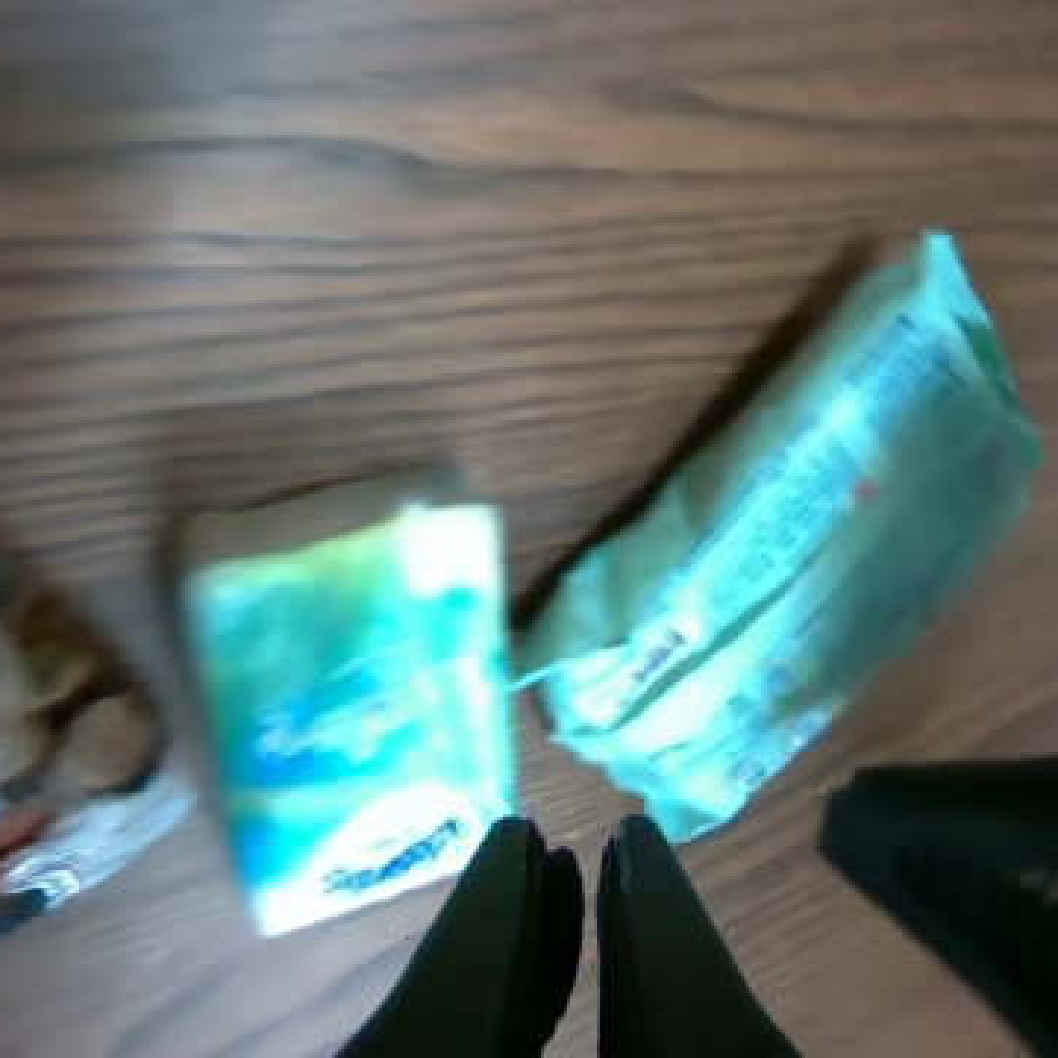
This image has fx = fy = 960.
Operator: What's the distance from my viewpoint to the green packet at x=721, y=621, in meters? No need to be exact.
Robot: 0.19
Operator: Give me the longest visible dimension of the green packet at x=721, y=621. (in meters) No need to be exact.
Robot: 0.12
